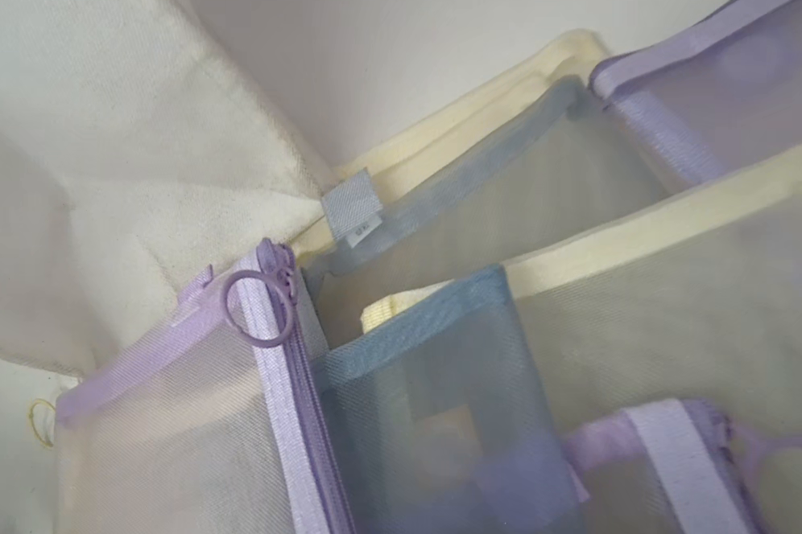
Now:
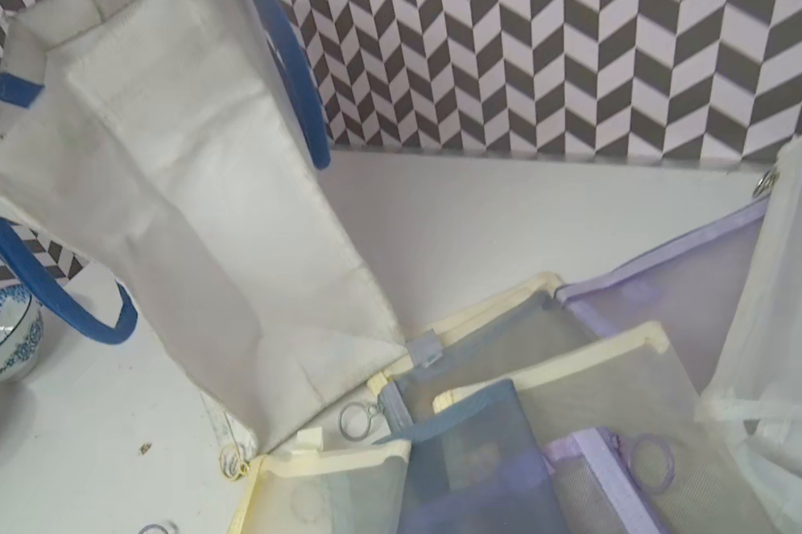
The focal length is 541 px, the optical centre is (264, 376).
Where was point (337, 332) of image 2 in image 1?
[198, 191]
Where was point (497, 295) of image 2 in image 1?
[487, 84]
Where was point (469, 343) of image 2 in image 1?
[432, 196]
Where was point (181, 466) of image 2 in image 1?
[13, 410]
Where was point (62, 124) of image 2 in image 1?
out of view
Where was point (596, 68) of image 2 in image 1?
out of view
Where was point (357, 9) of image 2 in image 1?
out of view
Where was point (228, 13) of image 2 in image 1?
out of view
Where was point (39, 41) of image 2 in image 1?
out of view
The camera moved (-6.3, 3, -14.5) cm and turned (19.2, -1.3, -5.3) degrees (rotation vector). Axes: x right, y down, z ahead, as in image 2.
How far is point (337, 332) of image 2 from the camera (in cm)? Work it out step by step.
Match in image 1: (198, 191)
Lens distortion: small, but non-square pixels can throw off triangulation
Depth ~ 34.6 cm
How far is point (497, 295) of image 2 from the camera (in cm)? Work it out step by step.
Match in image 1: (487, 84)
Lens distortion: small, but non-square pixels can throw off triangulation
Depth ~ 38.2 cm
